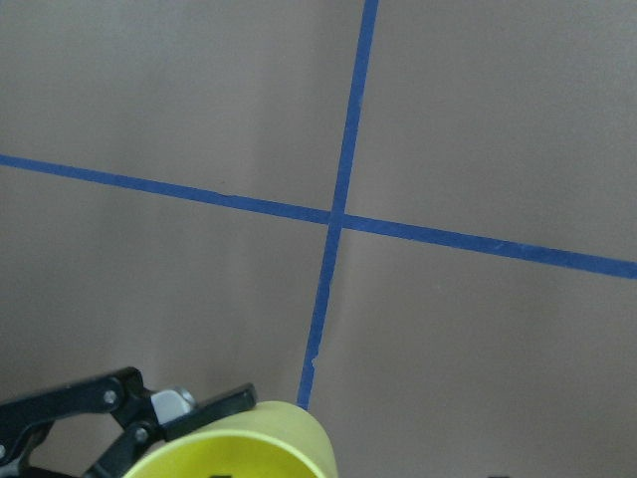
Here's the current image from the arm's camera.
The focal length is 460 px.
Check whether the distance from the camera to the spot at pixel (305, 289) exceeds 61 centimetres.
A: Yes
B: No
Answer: B
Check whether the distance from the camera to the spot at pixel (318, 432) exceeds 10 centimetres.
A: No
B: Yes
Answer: B
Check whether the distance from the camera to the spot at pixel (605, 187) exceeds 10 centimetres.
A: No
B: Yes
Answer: B
